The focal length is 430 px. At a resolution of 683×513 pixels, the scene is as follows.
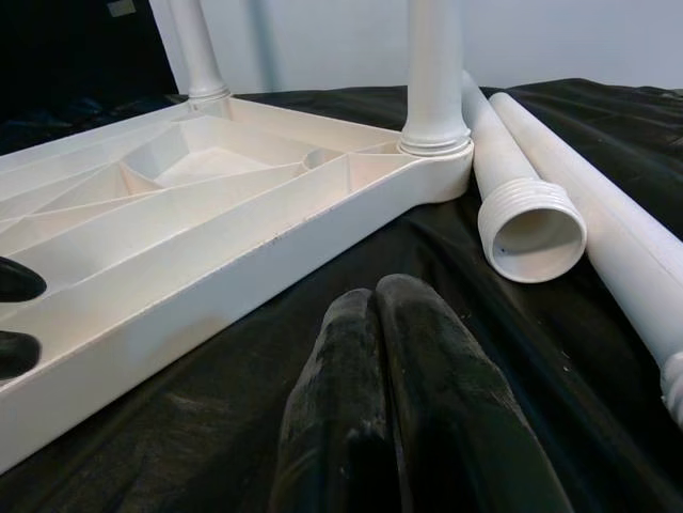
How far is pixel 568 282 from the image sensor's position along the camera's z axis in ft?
0.697

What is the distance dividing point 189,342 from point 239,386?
0.130 ft

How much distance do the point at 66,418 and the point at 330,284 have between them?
0.428ft

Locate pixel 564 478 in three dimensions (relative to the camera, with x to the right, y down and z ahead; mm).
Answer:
(69, 72, 134)

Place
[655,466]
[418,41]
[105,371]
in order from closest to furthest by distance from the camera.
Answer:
[655,466] < [105,371] < [418,41]

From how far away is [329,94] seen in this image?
0.558m

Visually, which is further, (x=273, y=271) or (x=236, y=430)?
(x=273, y=271)

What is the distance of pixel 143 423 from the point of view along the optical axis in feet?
0.557

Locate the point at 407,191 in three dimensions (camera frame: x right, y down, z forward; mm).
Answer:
(42, -36, 281)

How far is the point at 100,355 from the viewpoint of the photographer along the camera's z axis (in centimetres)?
18.0

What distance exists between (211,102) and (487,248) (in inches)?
15.86

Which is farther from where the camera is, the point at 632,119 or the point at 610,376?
the point at 632,119

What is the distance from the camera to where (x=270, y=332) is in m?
0.205

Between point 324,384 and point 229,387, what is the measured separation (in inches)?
5.17

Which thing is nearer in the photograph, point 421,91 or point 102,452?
point 102,452

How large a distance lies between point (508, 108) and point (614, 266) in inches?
9.02

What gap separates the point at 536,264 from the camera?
21.0 cm

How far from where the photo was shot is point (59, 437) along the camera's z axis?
17.4 cm

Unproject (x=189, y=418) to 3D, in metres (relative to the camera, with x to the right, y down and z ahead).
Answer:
(-0.060, 0.067, 0.169)

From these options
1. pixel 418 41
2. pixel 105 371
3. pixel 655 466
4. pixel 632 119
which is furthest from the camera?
pixel 632 119

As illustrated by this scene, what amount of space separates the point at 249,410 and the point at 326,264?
101mm

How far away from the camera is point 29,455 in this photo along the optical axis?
0.169m

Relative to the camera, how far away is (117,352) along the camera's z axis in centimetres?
18.4
